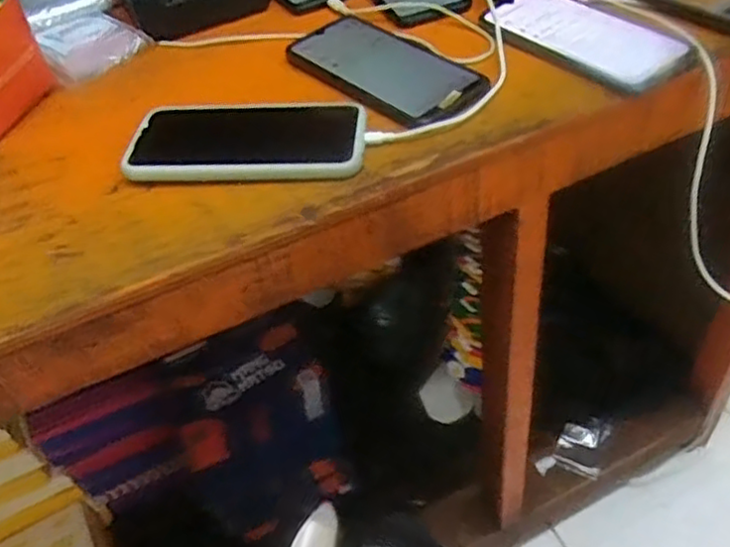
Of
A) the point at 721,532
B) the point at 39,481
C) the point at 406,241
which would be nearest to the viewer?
the point at 406,241

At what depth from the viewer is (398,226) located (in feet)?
1.592

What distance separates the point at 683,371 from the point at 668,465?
16.3cm

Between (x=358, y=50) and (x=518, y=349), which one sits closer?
(x=358, y=50)

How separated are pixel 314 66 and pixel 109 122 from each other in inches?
6.92

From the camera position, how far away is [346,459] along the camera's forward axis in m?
1.037

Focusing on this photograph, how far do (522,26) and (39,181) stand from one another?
0.407m

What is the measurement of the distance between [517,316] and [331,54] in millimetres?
293

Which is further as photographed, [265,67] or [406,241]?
[265,67]

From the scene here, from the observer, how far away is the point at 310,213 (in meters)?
0.459

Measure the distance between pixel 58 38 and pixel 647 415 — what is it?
3.458 ft

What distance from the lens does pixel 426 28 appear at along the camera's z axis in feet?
2.023

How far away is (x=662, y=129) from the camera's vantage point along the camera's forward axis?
21.32 inches

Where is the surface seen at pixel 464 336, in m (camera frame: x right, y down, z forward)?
(0.153, 0.096, 1.038)

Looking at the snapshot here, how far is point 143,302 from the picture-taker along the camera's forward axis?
1.403ft

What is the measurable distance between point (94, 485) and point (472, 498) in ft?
1.871

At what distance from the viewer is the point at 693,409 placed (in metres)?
1.152

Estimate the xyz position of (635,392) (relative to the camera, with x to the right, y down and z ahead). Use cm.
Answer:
(47.6, 21.0, 119.1)

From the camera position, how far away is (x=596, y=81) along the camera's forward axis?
0.515 meters

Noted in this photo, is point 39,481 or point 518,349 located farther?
point 39,481

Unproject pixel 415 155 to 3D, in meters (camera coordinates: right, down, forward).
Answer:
(0.036, -0.085, 0.488)

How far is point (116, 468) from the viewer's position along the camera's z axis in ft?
3.351

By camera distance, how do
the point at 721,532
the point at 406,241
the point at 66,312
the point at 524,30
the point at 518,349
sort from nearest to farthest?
1. the point at 66,312
2. the point at 406,241
3. the point at 524,30
4. the point at 518,349
5. the point at 721,532
